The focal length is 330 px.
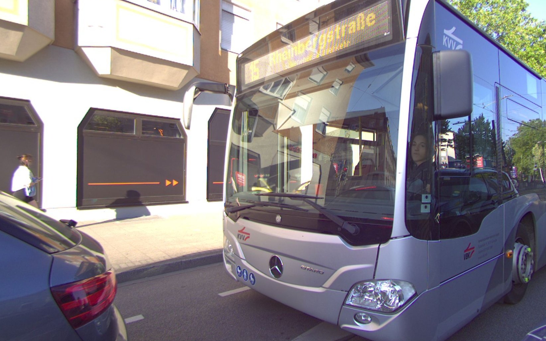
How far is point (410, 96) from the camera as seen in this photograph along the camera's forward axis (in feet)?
7.44

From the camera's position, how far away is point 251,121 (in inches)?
167

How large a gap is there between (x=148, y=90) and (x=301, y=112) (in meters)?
7.19

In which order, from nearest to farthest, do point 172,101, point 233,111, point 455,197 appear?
point 455,197
point 233,111
point 172,101

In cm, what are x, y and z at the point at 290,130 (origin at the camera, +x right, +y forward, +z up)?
(25, 472, 55)

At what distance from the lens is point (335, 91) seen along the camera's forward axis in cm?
300

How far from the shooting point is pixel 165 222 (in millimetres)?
8274

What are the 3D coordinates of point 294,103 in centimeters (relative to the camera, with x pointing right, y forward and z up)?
(22, 339, 66)

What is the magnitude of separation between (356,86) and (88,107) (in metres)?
7.60

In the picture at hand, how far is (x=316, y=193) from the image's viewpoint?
3230 mm

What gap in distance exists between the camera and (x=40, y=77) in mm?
7525

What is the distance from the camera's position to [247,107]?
13.6 ft

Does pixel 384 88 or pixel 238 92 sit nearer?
pixel 384 88

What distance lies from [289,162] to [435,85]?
2659 mm

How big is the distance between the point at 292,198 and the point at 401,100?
1.22 meters

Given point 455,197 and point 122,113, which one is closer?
point 455,197

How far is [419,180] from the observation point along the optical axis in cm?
239

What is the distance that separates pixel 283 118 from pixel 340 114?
757mm

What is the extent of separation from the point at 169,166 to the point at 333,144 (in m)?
7.10

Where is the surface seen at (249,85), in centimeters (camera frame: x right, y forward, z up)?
(-27, 389, 97)

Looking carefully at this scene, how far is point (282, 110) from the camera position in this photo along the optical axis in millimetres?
3491

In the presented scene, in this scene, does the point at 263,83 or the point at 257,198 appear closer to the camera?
the point at 257,198

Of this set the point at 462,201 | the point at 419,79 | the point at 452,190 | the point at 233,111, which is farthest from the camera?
the point at 233,111
